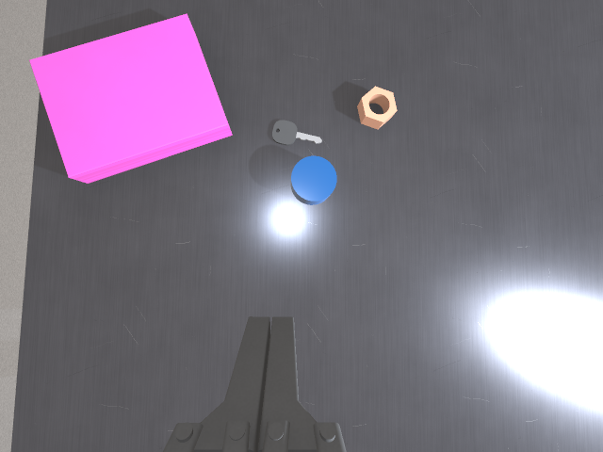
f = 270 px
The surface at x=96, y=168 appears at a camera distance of 24 centimeters.
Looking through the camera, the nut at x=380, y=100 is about 28 centimeters away.
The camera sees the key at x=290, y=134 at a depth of 27 centimeters.
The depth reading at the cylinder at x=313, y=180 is 25 centimeters.
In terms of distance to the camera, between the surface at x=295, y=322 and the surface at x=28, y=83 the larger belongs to the surface at x=28, y=83.
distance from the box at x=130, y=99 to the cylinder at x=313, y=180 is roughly 18 centimeters
